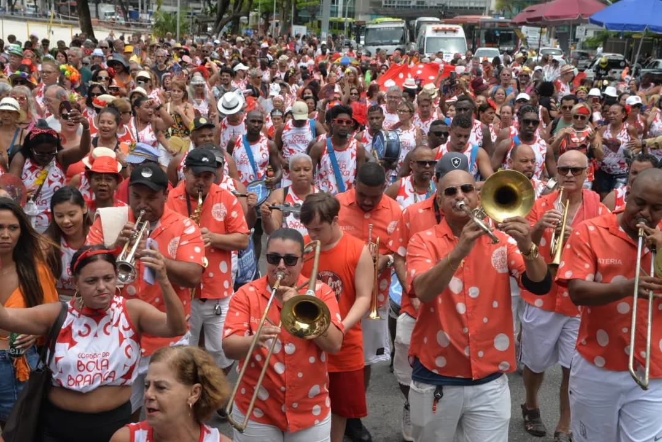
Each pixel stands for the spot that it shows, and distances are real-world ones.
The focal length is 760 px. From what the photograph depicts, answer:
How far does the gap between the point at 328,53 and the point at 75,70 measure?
53.4ft

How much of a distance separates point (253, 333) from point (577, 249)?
192 cm

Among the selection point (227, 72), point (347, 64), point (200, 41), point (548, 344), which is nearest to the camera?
point (548, 344)

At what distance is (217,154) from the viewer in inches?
265

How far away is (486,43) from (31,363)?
3782cm

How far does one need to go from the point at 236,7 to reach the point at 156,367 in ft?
171

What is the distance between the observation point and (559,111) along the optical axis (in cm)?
1339

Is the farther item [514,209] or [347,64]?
[347,64]

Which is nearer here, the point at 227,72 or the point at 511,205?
the point at 511,205

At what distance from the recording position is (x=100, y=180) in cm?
594

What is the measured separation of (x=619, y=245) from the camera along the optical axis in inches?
169

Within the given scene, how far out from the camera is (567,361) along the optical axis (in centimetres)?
580

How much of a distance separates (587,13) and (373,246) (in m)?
19.8

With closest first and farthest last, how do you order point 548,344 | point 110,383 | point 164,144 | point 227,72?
point 110,383
point 548,344
point 164,144
point 227,72

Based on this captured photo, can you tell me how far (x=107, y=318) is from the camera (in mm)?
4070

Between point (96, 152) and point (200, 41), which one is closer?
point (96, 152)

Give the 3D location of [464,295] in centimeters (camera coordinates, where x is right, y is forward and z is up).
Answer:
(76, 430, -42)

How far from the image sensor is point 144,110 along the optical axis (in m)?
9.84

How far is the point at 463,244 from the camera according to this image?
3.85 metres

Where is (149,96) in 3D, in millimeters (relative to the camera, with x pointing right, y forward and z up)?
(-2821, 11766, 1933)

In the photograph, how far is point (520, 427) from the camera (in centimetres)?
606

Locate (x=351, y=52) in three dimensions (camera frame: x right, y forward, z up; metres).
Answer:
(0.86, 31.80, 7.08)

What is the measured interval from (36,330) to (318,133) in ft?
24.5
